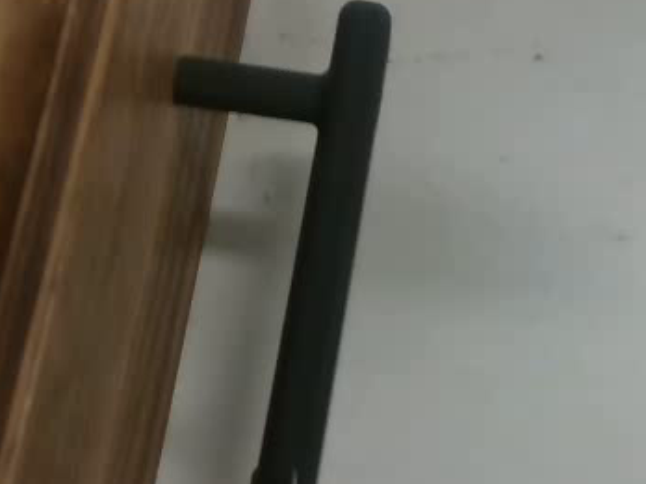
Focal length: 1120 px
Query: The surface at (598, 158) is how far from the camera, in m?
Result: In this image, the depth of the surface at (598, 158) is roughly 0.365 m.
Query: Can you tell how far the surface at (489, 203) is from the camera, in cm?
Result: Along the camera's viewing axis, the surface at (489, 203) is 36.4 cm out.
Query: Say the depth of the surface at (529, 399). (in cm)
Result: In camera coordinates, the surface at (529, 399) has a depth of 34.4 cm.
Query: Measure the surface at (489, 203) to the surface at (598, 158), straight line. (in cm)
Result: A straight line from the surface at (489, 203) to the surface at (598, 158) would be 3.8 cm long.
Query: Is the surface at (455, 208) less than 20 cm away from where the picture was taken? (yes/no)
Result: No.
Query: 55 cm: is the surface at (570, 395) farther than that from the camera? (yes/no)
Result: No.
